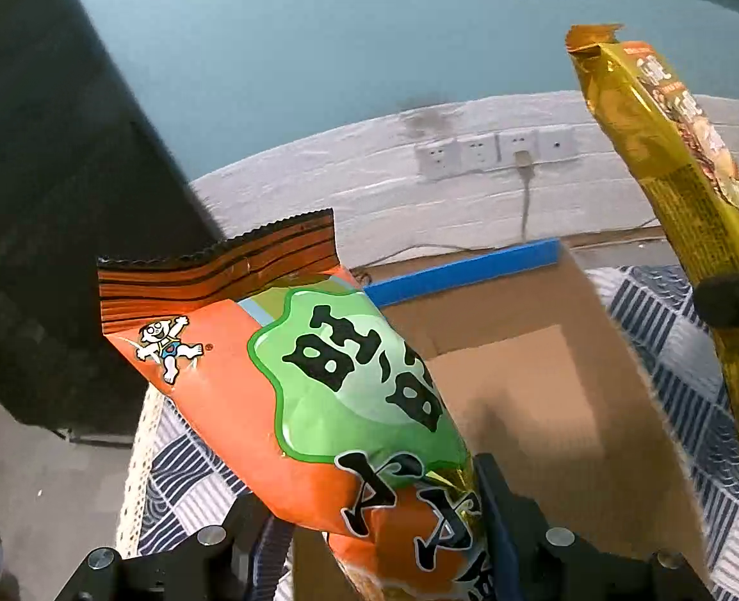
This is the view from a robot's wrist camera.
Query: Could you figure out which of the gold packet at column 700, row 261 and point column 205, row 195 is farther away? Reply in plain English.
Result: Point column 205, row 195 is further.
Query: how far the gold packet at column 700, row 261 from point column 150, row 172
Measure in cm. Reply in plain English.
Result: I'd say 84.8 cm.
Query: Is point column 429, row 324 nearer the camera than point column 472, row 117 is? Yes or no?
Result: yes
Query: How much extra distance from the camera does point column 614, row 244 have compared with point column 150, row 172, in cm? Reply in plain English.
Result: That's about 17.4 cm.
